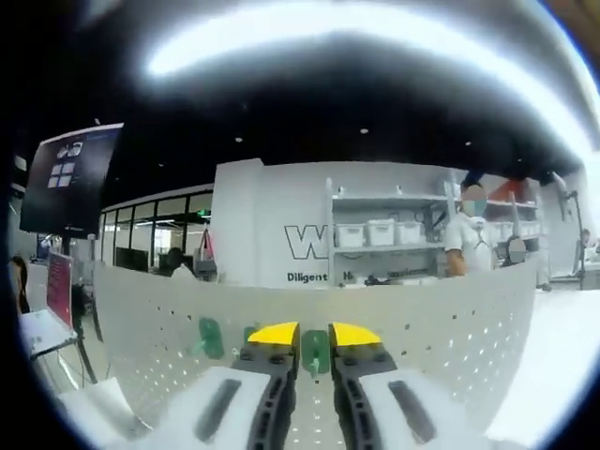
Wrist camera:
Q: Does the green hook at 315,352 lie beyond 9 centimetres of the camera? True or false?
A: True
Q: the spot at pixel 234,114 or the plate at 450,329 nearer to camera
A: That's the plate at 450,329.
